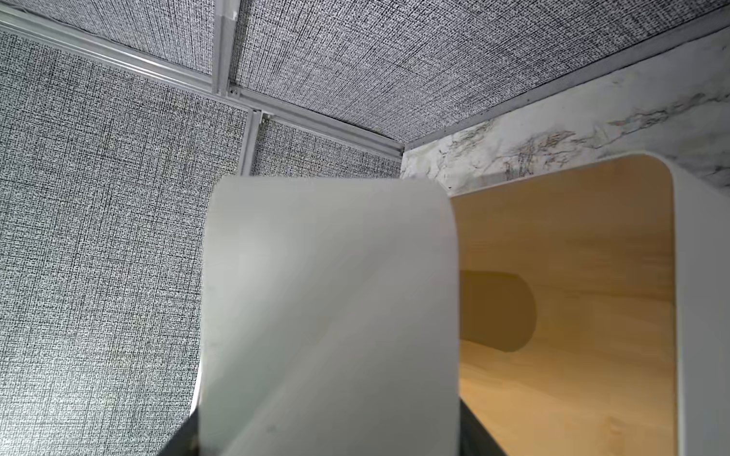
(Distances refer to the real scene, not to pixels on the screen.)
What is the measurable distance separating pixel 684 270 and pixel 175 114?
826mm

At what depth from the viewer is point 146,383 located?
66.8cm

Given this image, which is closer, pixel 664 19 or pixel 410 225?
pixel 410 225

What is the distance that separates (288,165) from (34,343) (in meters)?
0.624

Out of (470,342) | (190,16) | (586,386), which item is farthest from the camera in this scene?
(190,16)

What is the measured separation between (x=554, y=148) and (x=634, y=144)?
0.096 meters

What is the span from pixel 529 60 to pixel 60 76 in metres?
0.870

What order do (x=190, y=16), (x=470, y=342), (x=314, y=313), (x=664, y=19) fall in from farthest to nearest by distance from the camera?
(x=190, y=16) → (x=664, y=19) → (x=470, y=342) → (x=314, y=313)

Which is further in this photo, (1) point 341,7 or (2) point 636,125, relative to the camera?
(1) point 341,7

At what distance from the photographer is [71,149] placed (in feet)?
2.014

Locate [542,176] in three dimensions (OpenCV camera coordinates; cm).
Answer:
(8.5, -2.3, 16.6)

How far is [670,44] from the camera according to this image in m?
0.384

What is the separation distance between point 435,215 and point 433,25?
1.500 ft

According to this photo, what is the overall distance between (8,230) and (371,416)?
85.8 cm

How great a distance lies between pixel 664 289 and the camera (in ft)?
0.390

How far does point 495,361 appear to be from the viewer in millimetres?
170

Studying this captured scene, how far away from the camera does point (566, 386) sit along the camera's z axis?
0.139 meters

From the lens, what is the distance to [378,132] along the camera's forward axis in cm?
84.3

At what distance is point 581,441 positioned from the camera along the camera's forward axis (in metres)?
0.131

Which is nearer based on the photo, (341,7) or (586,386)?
(586,386)

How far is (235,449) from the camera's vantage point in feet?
0.225

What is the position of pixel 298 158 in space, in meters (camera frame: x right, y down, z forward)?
(-0.174, -0.166, 0.813)

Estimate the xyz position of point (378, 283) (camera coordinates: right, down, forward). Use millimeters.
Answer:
(3, 12, 76)
